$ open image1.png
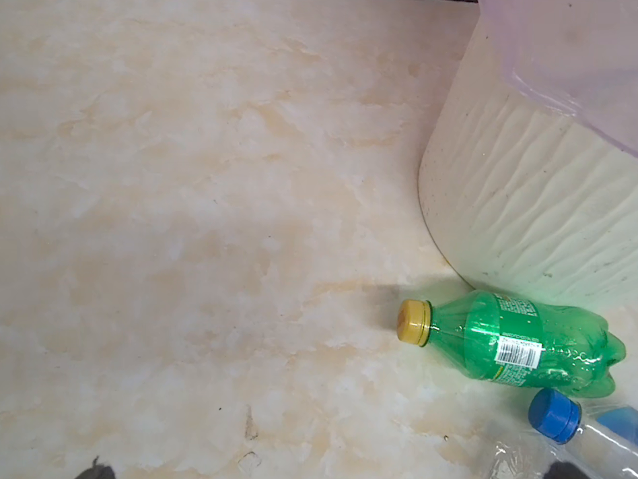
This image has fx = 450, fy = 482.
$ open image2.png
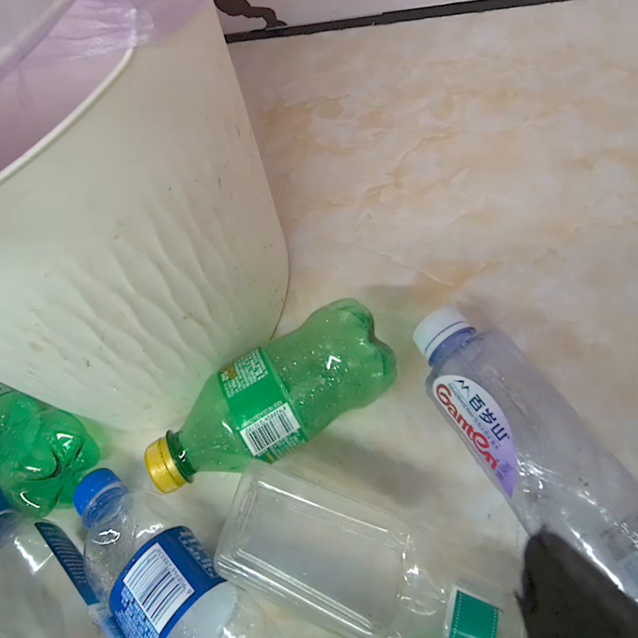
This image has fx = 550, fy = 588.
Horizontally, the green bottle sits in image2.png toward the left.
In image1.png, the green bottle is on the right.
